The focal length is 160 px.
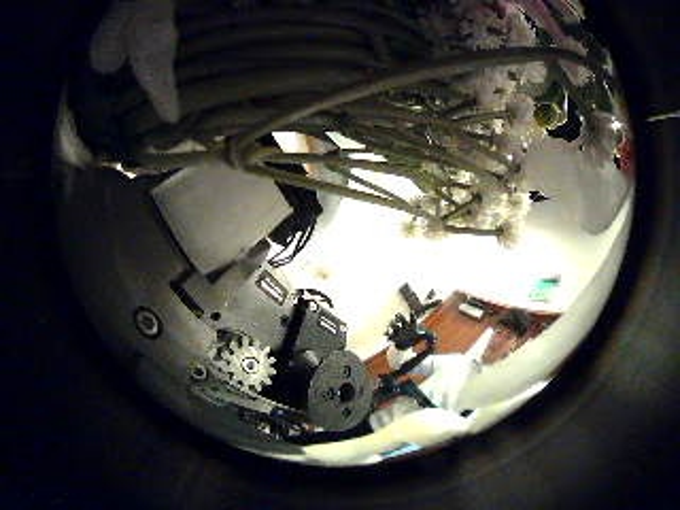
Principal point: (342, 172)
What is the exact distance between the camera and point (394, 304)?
1136mm

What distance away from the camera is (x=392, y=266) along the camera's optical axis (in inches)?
49.34

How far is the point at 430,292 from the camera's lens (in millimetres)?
1241

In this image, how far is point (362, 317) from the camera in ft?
3.507

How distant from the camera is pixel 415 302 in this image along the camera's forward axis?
1.133 meters

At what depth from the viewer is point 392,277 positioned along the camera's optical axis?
48.16 inches

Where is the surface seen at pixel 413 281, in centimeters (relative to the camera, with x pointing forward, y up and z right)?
(125.0, -102.8, 66.7)

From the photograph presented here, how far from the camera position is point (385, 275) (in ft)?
4.000

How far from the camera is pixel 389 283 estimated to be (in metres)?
1.200

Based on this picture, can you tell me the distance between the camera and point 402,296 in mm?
1173
